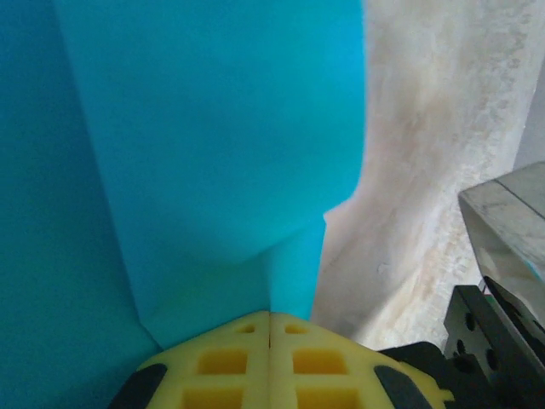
Operator: For the paper seen at (x=220, y=145) and the spot at pixel (x=329, y=178), which is farther from the camera?
Robot: The spot at pixel (x=329, y=178)
Operator: Distance of the spot at pixel (x=238, y=39) from the lens?
Robot: 6.2 cm
Operator: Estimate the camera's range to the spot at pixel (x=209, y=83).
Robot: 6.0 cm
Operator: Can you tell how far the spot at pixel (x=261, y=121) is from the camera?
Robot: 7.1 cm
Operator: Give the depth of the spot at pixel (x=132, y=259) relative to the camera.
Robot: 5.9 cm
Operator: the camera and the spot at pixel (x=283, y=296) more than 7.2 cm apart?
Robot: Yes
Operator: the depth at the spot at pixel (x=42, y=20)?
Robot: 4.2 cm
Operator: The paper seen at (x=220, y=145) and the spot at pixel (x=132, y=259): distance?
Robot: 2.7 cm
